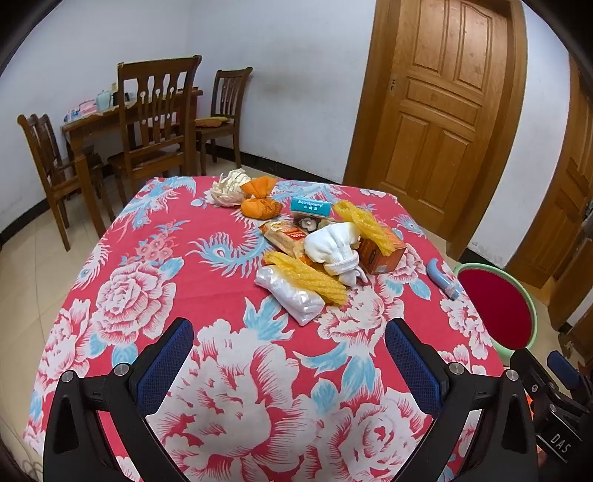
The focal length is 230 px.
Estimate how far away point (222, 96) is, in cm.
156.7
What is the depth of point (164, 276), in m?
0.242
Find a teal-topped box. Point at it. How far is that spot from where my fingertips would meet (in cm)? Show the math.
Where the fingertips would meet: pixel (291, 313), depth ≈ 13.1 cm
Teal-topped box: pixel (299, 204), depth ≈ 27.6 cm
Forward = object depth − fingertip depth = 27.6 − 13.1 = 14.5 cm
Right of the fingertips ≈ 1.0 cm
Down from the fingertips ≈ -9.5 cm
Straight-line distance = √(forward² + right² + down²) = √(14.5² + 1.0² + (-9.5)²) = 17.4 cm
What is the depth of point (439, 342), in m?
0.213
